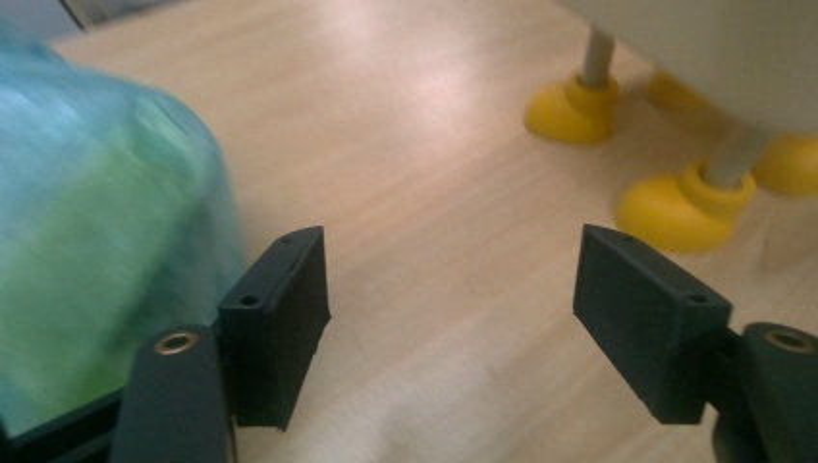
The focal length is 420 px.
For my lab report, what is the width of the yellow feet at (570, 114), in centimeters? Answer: Approx. 4.4 centimeters
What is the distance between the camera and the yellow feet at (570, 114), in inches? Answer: Approx. 8.6 inches
